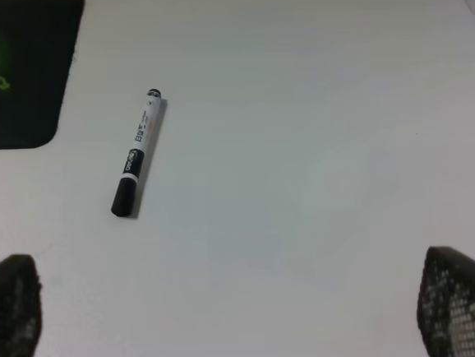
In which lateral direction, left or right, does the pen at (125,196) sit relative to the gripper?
left

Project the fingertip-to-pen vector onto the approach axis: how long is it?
approximately 274 mm

